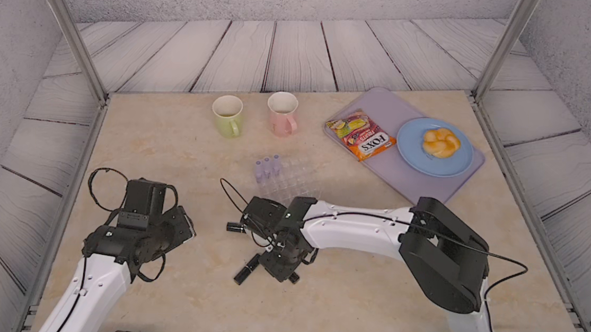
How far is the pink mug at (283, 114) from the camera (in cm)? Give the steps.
True span ≈ 12.8 cm
Opposite edges: (283, 90), (283, 137)
Apparent span = 137 - 90 = 47 px
Focal length ≈ 400 px
Depth = focal length · true span / apparent span = 400 · 12.8 / 47 = 108.9 cm
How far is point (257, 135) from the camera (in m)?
1.132
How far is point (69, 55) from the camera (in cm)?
111.5
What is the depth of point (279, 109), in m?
1.072
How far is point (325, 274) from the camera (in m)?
0.880
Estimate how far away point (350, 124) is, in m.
1.111
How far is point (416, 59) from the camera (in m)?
1.182
